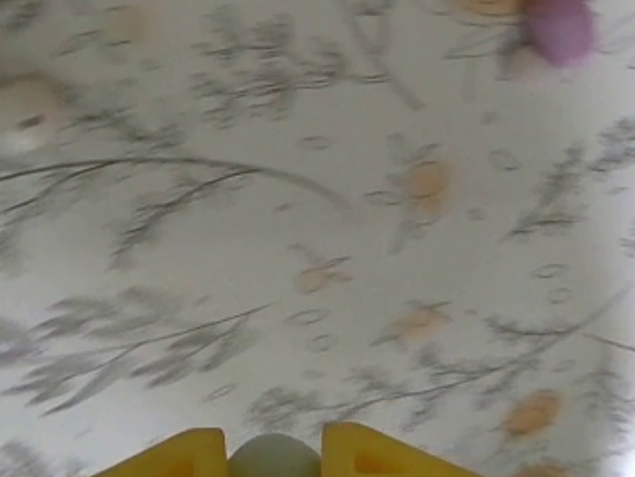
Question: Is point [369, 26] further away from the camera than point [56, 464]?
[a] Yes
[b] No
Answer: [b] No

